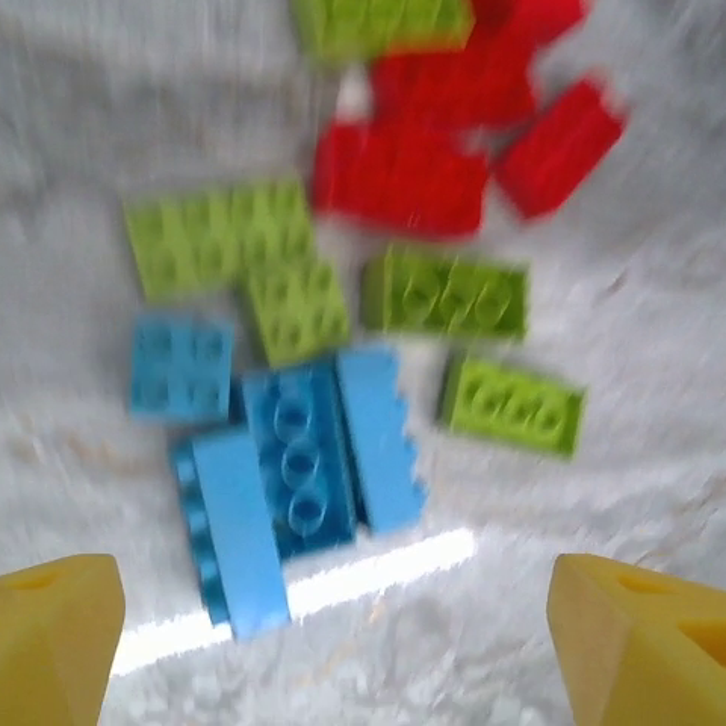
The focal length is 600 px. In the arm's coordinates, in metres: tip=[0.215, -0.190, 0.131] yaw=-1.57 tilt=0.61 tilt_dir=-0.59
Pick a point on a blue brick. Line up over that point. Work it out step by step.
Blue brick: pixel (217, 465)
Where the gripper would land: (222, 492)
Offset right in the image ≈ -0.001 m
Offset up in the image ≈ 0.008 m
Image right, in the arm's axes = (cos(yaw), sin(yaw)) = (cos(-1.57), sin(-1.57)) = (0.001, -1.000)
Image up, in the arm's axes = (-sin(yaw), cos(yaw)) = (1.000, 0.001)
Move = offset right × image right + offset up × image up = -0.001 × (0.001, -1.000) + 0.008 × (1.000, 0.001) = (0.008, 0.001) m
Goal = tip + move = (0.215, -0.190) + (0.008, 0.001) = (0.223, -0.189) m
Distance to move = √(0.008² + 0.001²) = 0.008 m
Lined up already (within 0.02 m)? 0.008 < 0.02, so yes
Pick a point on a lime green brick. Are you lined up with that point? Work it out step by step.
Lime green brick: pixel (200, 241)
Where the gripper would land: (222, 492)
Offset right in the image ≈ -0.004 m
Offset up in the image ≈ 0.082 m
Image right, in the arm's axes = (cos(yaw), sin(yaw)) = (cos(-1.57), sin(-1.57)) = (0.001, -1.000)
Image up, in the arm's axes = (-sin(yaw), cos(yaw)) = (1.000, 0.001)
Move = offset right × image right + offset up × image up = -0.004 × (0.001, -1.000) + 0.082 × (1.000, 0.001) = (0.082, 0.004) m
Goal = tip + move = (0.215, -0.190) + (0.082, 0.004) = (0.297, -0.186) m
Distance to move = √(0.082² + 0.004²) = 0.082 m
Lined up (within 0.02 m)? 0.082 ≥ 0.02, so no
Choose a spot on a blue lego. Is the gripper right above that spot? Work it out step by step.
Blue lego: pixel (384, 454)
Where the gripper would land: (222, 492)
Offset right in the image ≈ 0.056 m
Offset up in the image ≈ 0.009 m
Image right, in the arm's axes = (cos(yaw), sin(yaw)) = (cos(-1.57), sin(-1.57)) = (0.001, -1.000)
Image up, in the arm's axes = (-sin(yaw), cos(yaw)) = (1.000, 0.001)
Move = offset right × image right + offset up × image up = 0.056 × (0.001, -1.000) + 0.009 × (1.000, 0.001) = (0.009, -0.056) m
Goal = tip + move = (0.215, -0.190) + (0.009, -0.056) = (0.224, -0.246) m
Distance to move = √(0.009² + (-0.056)²) = 0.057 m
Lined up (within 0.02 m)? 0.057 ≥ 0.02, so no
